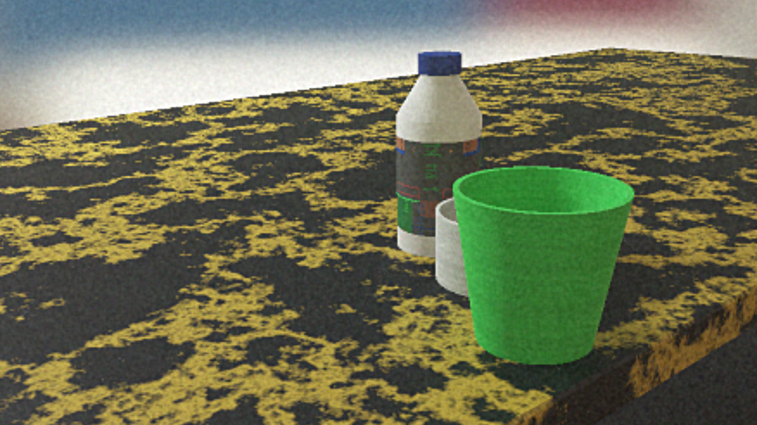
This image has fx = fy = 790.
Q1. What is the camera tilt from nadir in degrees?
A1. 73

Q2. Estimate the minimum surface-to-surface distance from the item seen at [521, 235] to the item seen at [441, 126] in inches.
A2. 3.4

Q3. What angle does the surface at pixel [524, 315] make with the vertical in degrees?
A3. 9

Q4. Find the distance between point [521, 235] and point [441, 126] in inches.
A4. 6.6

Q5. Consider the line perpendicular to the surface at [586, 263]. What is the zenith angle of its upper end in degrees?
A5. 81

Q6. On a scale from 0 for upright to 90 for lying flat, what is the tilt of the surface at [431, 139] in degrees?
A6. 0

